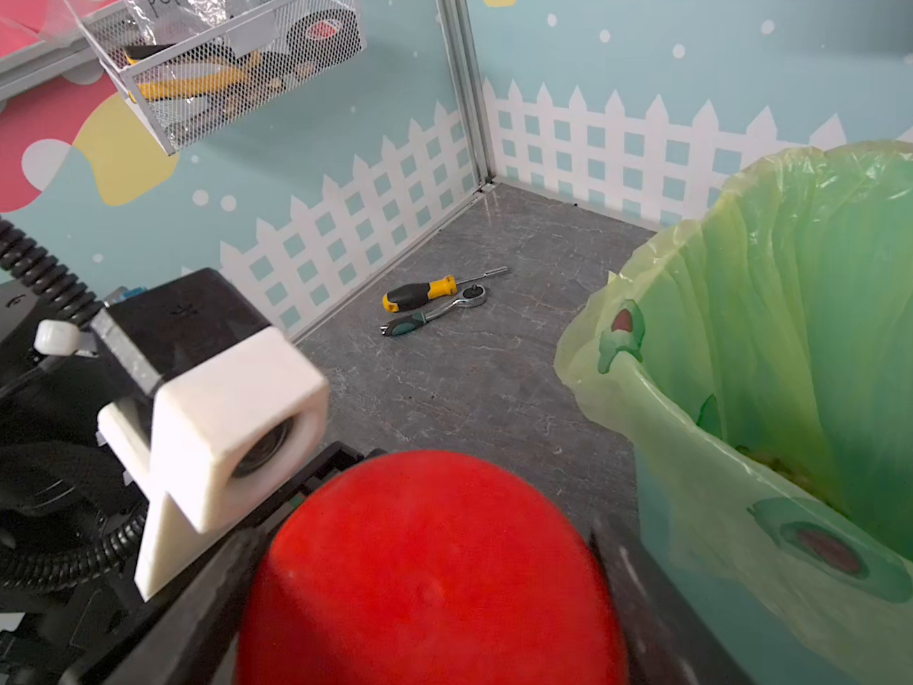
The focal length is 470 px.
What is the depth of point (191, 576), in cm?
14.0
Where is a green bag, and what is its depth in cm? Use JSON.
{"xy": [848, 337], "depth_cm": 29.2}
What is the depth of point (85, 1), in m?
0.466
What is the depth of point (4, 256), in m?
0.114
